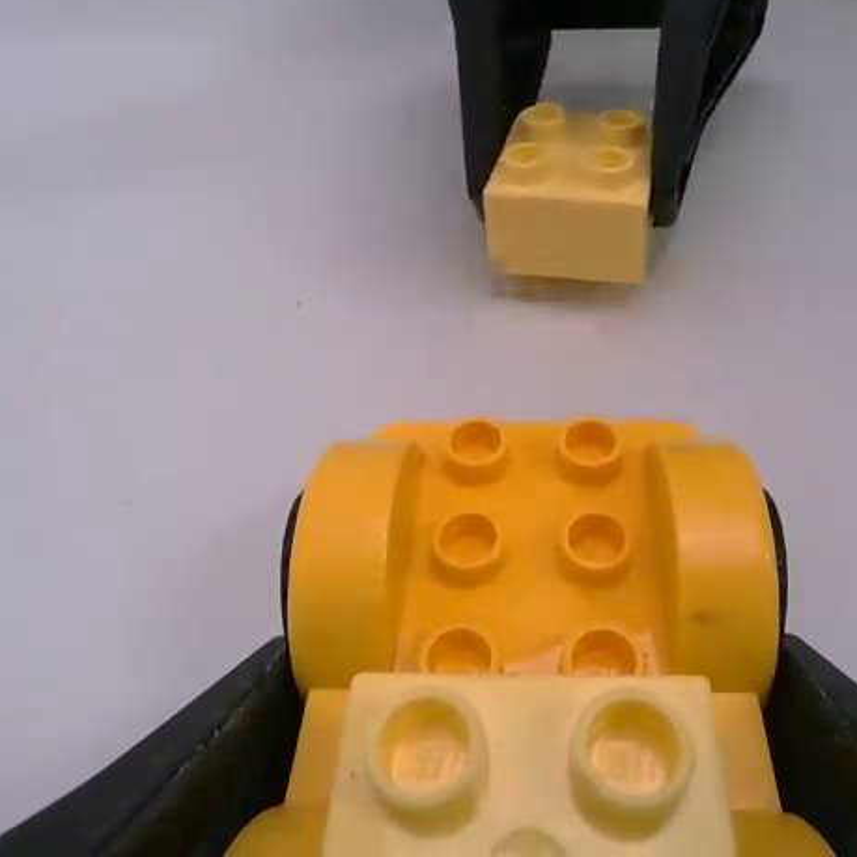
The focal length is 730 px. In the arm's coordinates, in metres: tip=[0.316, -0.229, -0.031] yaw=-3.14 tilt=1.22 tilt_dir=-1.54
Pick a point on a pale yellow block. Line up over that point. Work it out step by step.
Pale yellow block: at (471, 811)
Going straight down, the gripper lands at: (525, 680)
Error right in the image ≈ -0.002 m
Error up in the image ≈ -0.024 m
Image right, in the arm's axes = (cos(yaw), sin(yaw)) = (cos(-3.14), sin(-3.14)) = (-1.000, -0.002)
Image up, in the arm's axes = (-sin(yaw), cos(yaw)) = (0.002, -1.000)
Move = error right · image right + error up · image up = -0.002 · (-1.000, -0.002) + (-0.024) · (0.002, -1.000) = (0.002, 0.024) m
Goal = tip + move = (0.316, -0.229) + (0.002, 0.024) = (0.318, -0.205) m
Distance to move = √(0.002² + 0.024²) = 0.024 m
Lined up to begin with (within 0.02 m)? 0.024 ≥ 0.02, so no
